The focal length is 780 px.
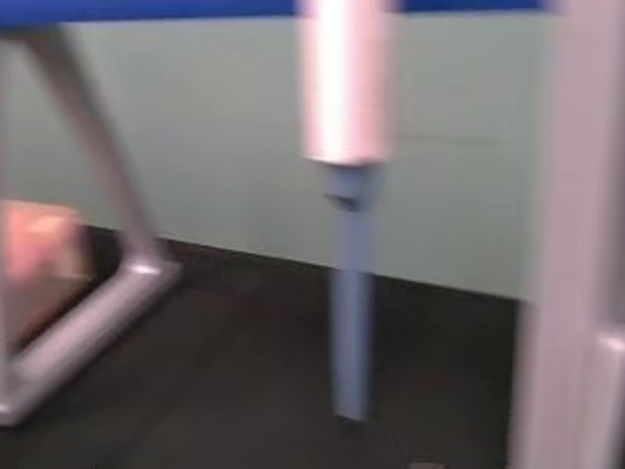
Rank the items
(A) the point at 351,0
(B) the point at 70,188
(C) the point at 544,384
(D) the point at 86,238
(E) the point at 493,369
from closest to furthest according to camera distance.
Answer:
(A) the point at 351,0 → (C) the point at 544,384 → (E) the point at 493,369 → (D) the point at 86,238 → (B) the point at 70,188

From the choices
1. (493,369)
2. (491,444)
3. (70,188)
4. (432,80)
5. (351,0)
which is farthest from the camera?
(70,188)

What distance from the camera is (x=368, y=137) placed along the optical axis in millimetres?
256

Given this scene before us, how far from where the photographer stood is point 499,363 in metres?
0.416

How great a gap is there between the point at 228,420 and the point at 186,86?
0.518 m

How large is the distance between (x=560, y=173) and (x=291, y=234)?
0.643 meters

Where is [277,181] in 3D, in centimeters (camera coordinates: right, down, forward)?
(-4.0, -5.8, 85.2)

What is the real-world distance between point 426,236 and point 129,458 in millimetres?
480

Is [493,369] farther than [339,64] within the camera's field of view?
Yes

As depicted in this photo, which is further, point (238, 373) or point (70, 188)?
point (70, 188)

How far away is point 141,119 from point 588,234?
715 millimetres

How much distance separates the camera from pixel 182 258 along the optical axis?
0.544 m

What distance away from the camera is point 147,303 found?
49.7 cm

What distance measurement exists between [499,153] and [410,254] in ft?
0.511

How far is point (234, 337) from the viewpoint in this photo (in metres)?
0.460

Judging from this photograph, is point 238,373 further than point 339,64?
Yes

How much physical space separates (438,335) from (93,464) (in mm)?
196

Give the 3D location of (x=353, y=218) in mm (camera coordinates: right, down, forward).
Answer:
(13, -5, 272)

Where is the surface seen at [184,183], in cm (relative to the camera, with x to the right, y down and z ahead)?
(-15.3, -6.1, 91.9)

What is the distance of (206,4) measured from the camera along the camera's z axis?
0.298 meters

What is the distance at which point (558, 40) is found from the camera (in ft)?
0.792

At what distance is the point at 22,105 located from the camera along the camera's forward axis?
0.989 m

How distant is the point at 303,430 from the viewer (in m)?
0.388
